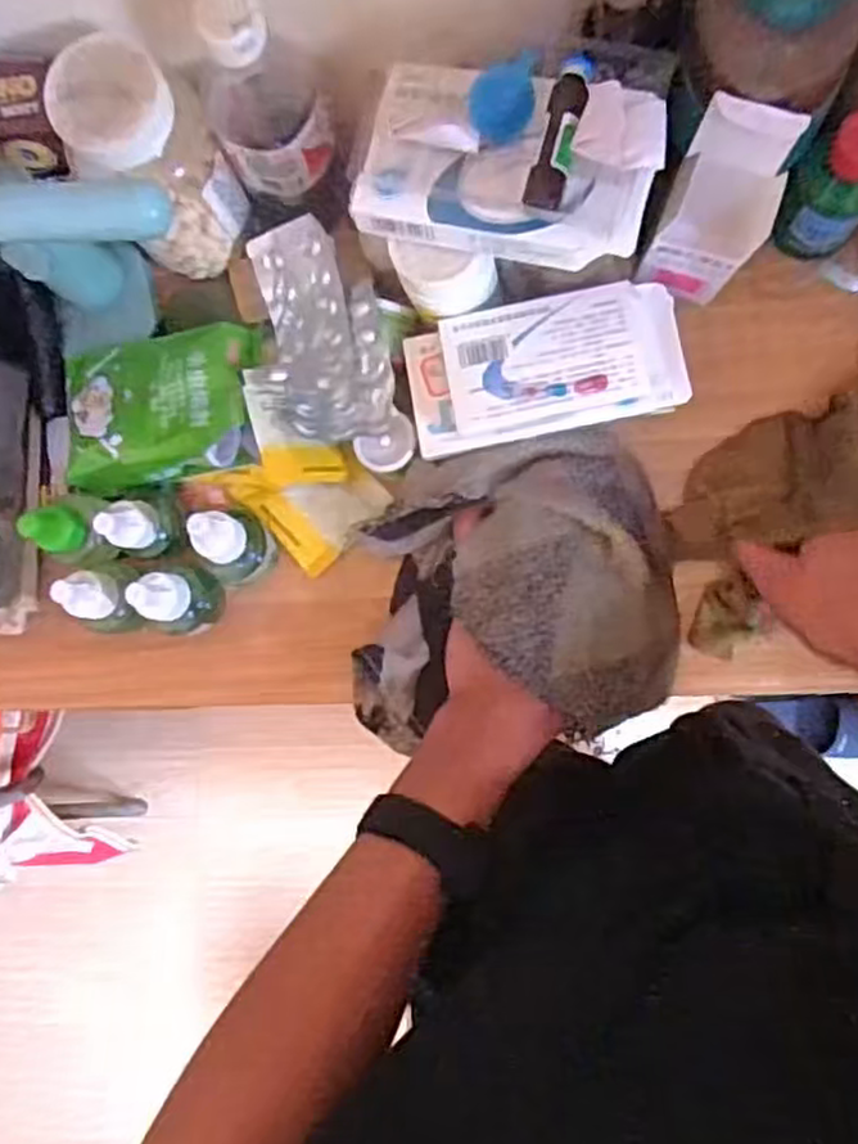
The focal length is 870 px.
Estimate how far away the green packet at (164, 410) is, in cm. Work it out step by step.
Endpoints: (67, 402), (262, 356)
Actual size ≈ 12.1 cm
Size in pixels = sqrt((262 - 67)^2 + (402 - 356)^2) = 200 px
Distance = focal length * actual size / size in pixels = 870 * 12.1 / 200 = 52.6 cm
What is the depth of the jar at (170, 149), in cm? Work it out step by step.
Endpoints: (58, 53), (237, 242)
Actual size ≈ 14.5 cm
Size in pixels = sqrt((237 - 58)^2 + (242 - 53)^2) = 260 px
Distance = focal length * actual size / size in pixels = 870 * 14.5 / 260 = 48.5 cm
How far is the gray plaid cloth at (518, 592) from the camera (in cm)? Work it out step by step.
Endpoints: (352, 654), (678, 652)
Actual size ≈ 18.9 cm
Size in pixels = sqrt((678 - 352)^2 + (654 - 652)^2) = 326 px
Distance = focal length * actual size / size in pixels = 870 * 18.9 / 326 = 50.4 cm
